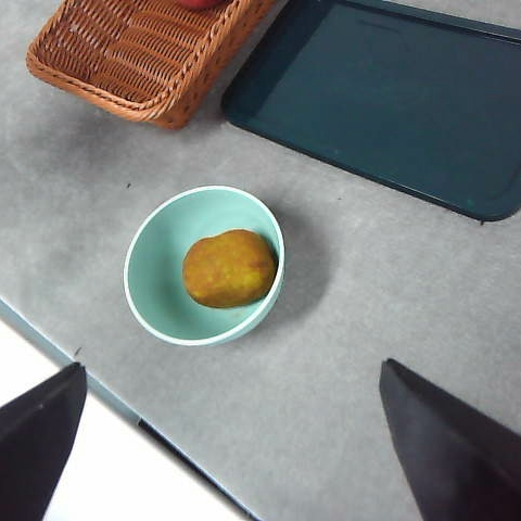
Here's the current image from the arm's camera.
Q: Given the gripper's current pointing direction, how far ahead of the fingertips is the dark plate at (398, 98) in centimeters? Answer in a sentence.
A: Projected onto the approach axis, the distance from the fingertips to the dark plate at (398, 98) comes to 32.1 centimeters.
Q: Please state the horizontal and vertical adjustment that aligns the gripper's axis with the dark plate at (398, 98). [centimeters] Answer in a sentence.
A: To face the dark plate at (398, 98) head-on, the hand should translate 13.6 centimeters right and 4.9 centimeters up.
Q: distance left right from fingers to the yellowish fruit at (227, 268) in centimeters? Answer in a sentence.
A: To line the gripper up with the yellowish fruit at (227, 268), it needs to move 0.5 centimeters left.
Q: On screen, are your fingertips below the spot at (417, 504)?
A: No.
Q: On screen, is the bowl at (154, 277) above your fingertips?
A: Yes.
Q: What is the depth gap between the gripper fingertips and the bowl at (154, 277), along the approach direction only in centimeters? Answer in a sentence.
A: Moving straight along its axis, the tool tip reaches the level of the bowl at (154, 277) after 24.4 centimeters.
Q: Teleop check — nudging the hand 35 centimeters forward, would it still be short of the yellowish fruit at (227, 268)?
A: No
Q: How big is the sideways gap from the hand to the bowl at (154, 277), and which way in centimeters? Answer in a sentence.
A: The lateral move that lines the hand up with the bowl at (154, 277) is 6.2 centimeters left.
